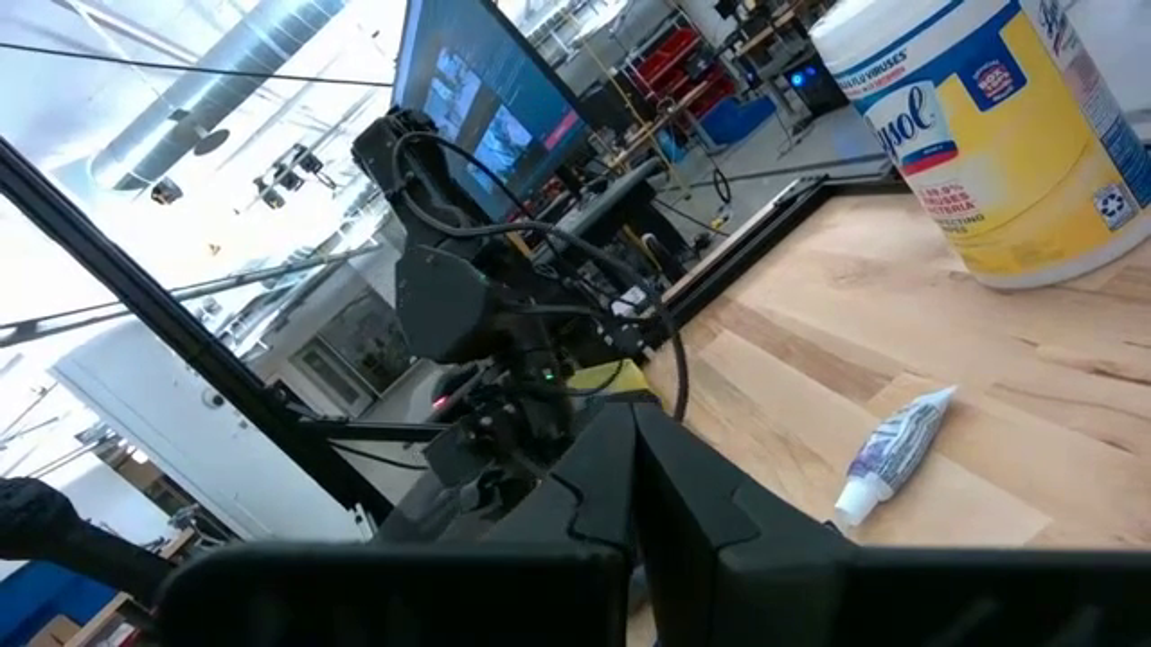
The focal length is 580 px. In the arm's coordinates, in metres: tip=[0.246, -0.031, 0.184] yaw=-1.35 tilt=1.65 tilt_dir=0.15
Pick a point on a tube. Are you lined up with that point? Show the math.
Tube: pixel (892, 452)
Going straight down, the gripper lands: below the image
Error right in the image ≈ 0.059 m
Error up in the image ≈ 0.193 m
Image right, in the arm's axes = (cos(yaw), sin(yaw)) = (cos(-1.35), sin(-1.35)) = (0.219, -0.976)
Image up, in the arm's axes = (-sin(yaw), cos(yaw)) = (0.976, 0.219)
Move = error right × image right + error up × image up = 0.059 × (0.219, -0.976) + 0.193 × (0.976, 0.219) = (0.201, -0.015) m
New position = tip + move = (0.246, -0.031) + (0.201, -0.015) = (0.447, -0.046) m
Distance to move = √(0.201² + (-0.015)²) = 0.202 m
Lined up (within 0.02 m)? 0.202 ≥ 0.02, so no
